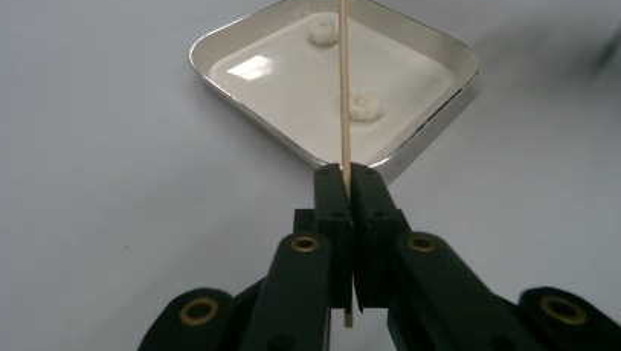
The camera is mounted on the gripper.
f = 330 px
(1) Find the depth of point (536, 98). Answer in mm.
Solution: The depth is 224mm.
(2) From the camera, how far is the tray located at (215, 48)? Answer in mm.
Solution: It's roughly 225mm from the lens.
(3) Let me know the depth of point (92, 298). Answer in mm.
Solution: 135mm or so.
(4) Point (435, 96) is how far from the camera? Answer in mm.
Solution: Point (435, 96) sits about 218mm away.
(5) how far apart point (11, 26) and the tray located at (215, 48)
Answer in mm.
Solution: Looks like 166mm.
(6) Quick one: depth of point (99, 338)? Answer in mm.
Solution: Approximately 127mm.
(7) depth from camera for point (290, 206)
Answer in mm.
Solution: I'd estimate 165mm.
